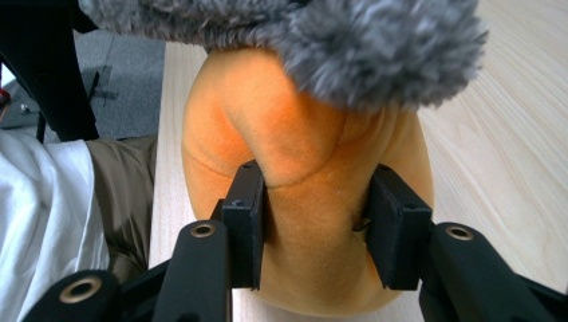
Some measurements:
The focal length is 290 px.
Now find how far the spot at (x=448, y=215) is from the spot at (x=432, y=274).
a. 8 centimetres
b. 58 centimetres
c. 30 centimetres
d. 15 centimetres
d
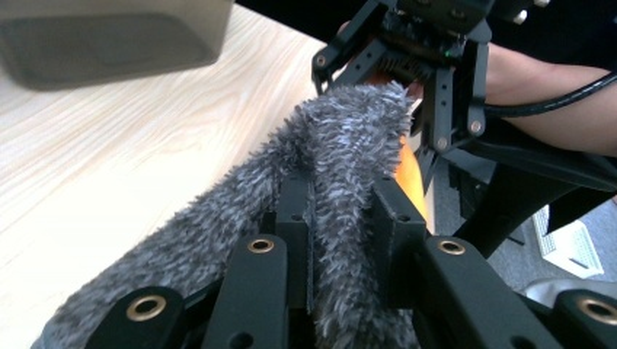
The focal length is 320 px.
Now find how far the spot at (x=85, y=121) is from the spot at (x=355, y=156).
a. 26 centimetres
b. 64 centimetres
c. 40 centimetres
a
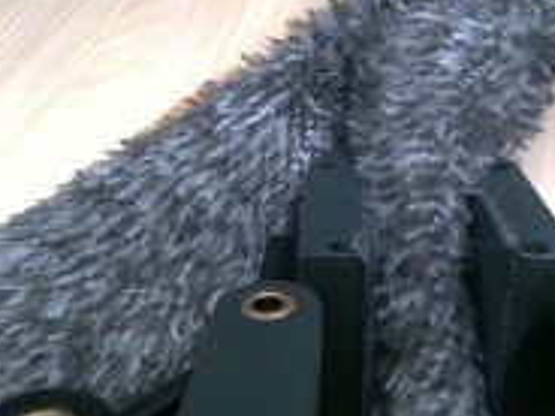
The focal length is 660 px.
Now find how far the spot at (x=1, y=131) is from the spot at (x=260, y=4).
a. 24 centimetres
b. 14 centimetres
b
